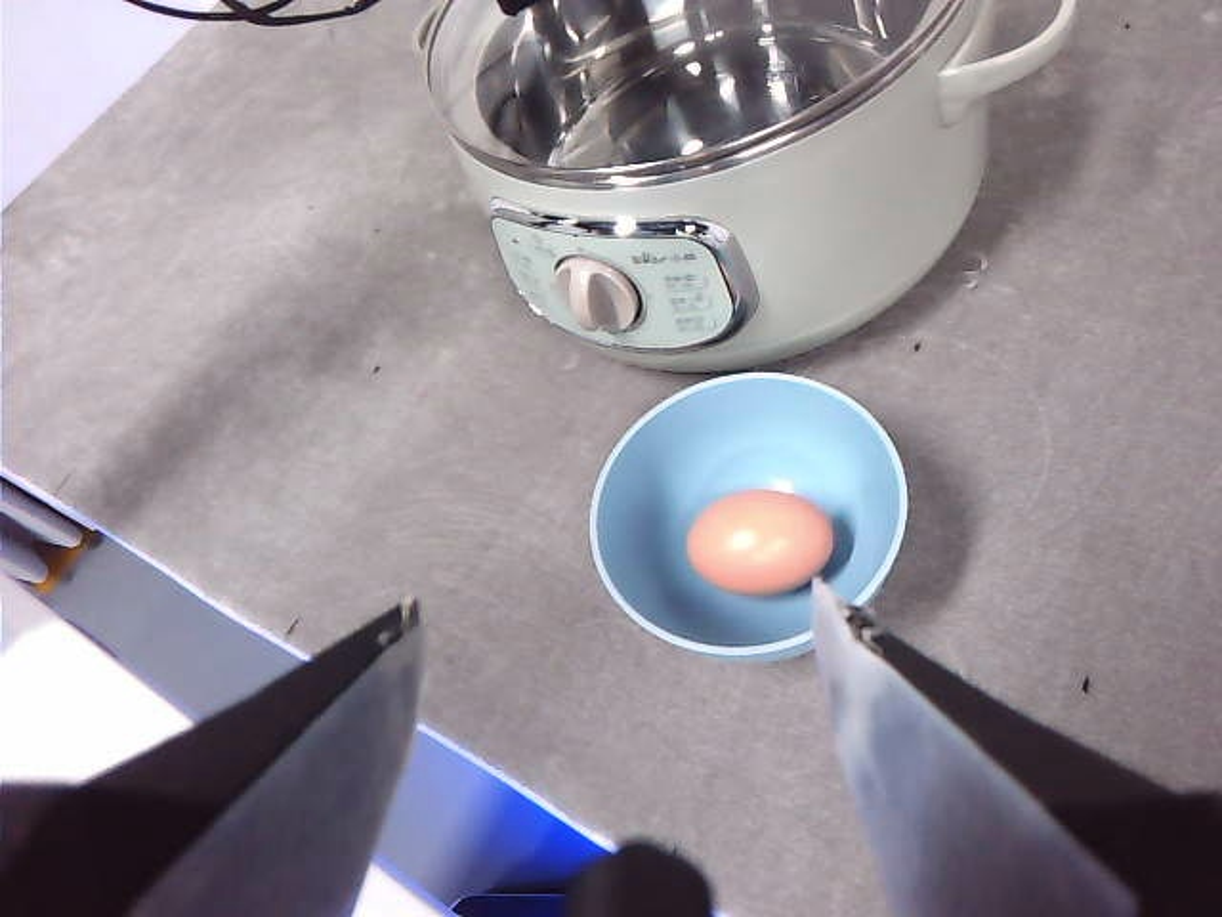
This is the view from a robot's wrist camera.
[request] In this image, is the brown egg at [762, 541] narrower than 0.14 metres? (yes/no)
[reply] yes
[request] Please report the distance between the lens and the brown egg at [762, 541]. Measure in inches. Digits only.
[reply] 13.2
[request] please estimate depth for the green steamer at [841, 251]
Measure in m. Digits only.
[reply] 0.350
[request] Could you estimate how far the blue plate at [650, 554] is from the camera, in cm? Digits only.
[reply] 35.9
